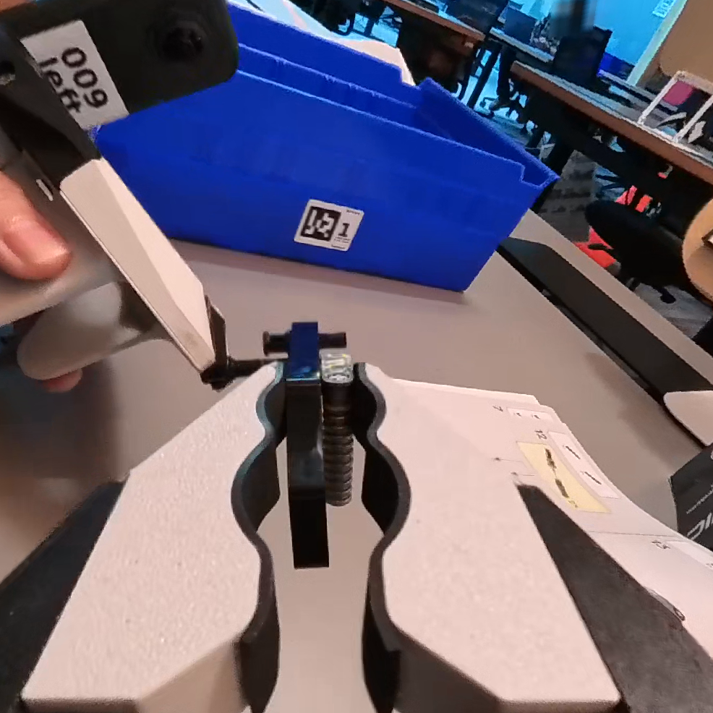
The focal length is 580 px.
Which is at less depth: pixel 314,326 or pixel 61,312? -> pixel 314,326
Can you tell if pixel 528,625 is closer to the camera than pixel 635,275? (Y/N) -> Y
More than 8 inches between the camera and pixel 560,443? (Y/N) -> Y
